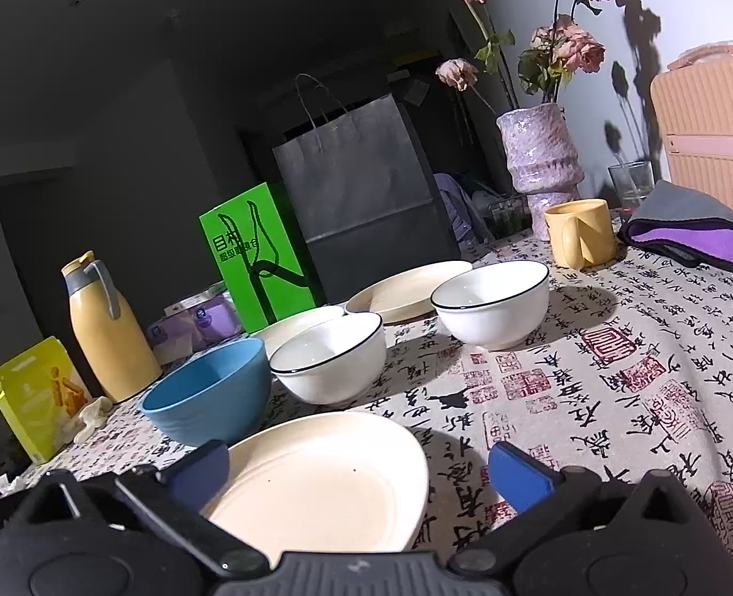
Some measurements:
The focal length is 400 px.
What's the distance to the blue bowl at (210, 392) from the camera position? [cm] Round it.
32 centimetres
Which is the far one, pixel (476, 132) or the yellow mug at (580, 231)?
Pixel (476, 132)
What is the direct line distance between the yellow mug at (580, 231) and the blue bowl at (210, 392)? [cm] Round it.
46 centimetres
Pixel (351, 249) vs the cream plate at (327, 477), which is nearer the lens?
The cream plate at (327, 477)
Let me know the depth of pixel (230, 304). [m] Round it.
0.83 metres
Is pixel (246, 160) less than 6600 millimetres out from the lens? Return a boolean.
True
